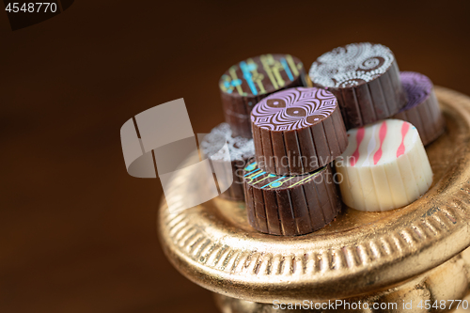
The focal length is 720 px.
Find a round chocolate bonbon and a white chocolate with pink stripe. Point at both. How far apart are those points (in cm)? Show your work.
Round chocolate bonbon: at (361, 82), depth ≈ 21.8 cm
White chocolate with pink stripe: at (383, 166), depth ≈ 20.6 cm
Offset across the image ≈ 2.6 cm
Depth offset = 21.8 - 20.6 = 1.2 cm
Distance = √(offset across the image² + depth offset²) = √(2.6² + 1.2²) = 2.9 cm
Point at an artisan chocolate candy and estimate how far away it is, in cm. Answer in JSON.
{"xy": [290, 201], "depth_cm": 20.4}
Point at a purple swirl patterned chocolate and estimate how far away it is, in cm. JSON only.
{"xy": [297, 131], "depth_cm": 20.1}
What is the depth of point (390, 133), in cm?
21.6
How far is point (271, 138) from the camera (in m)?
0.205
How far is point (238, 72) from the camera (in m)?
0.243
